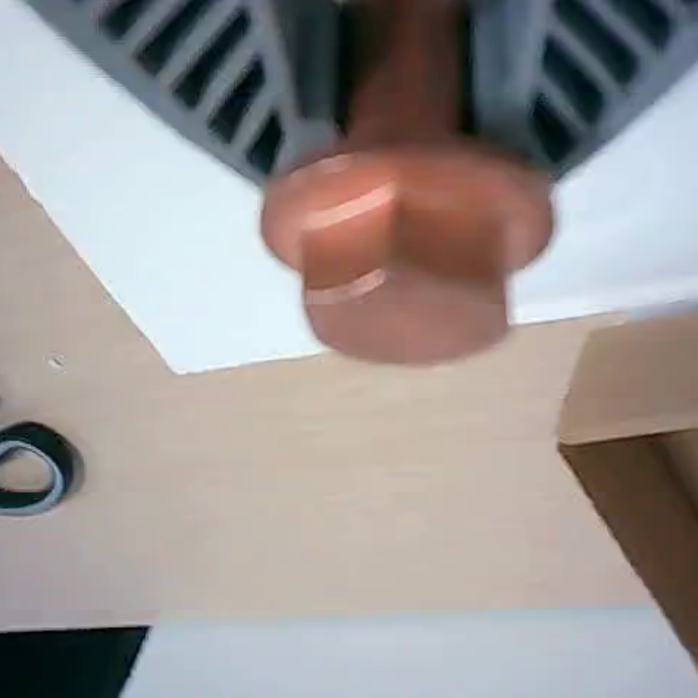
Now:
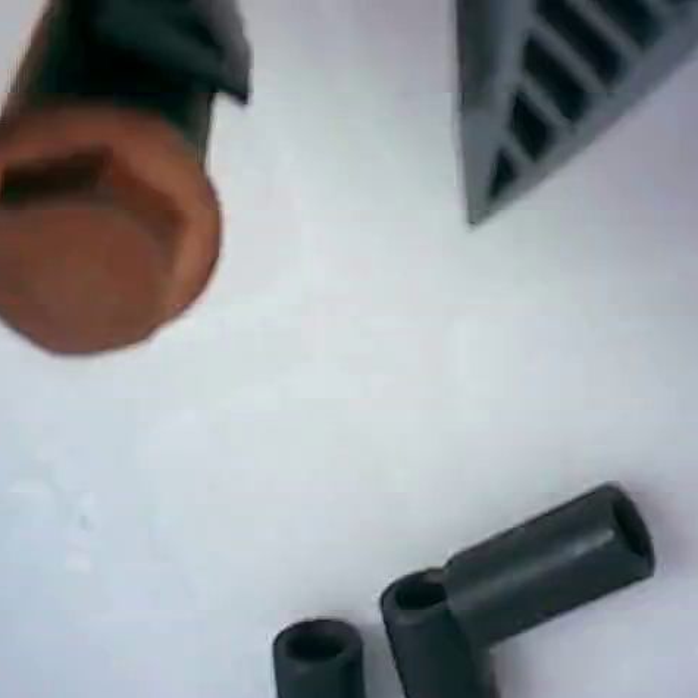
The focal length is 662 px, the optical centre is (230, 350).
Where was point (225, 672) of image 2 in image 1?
out of view
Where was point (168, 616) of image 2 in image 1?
out of view
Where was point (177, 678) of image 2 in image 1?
out of view
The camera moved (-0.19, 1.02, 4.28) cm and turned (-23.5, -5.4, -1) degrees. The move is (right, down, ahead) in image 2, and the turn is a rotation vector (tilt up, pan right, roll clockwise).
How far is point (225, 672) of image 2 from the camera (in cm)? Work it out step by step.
Same point in image 1: out of view, so can't triangulate
Depth ≈ 21.1 cm
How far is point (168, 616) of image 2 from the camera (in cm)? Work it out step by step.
Same point in image 1: out of view, so can't triangulate
Depth ≈ 21.6 cm
